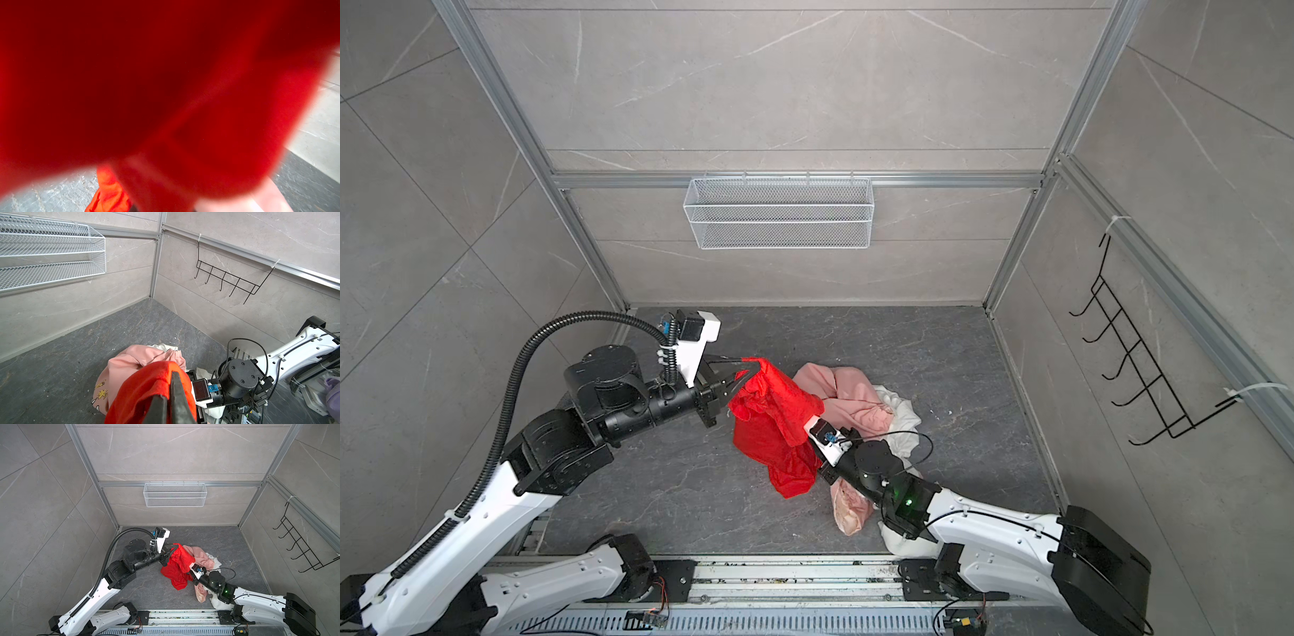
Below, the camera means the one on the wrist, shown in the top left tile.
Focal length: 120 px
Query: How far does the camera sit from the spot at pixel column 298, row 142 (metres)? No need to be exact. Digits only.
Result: 0.44
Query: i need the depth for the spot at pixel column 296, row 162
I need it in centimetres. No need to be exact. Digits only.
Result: 39
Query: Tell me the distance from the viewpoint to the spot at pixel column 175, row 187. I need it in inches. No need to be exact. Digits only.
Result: 3
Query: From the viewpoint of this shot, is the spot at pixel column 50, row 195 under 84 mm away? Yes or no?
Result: no
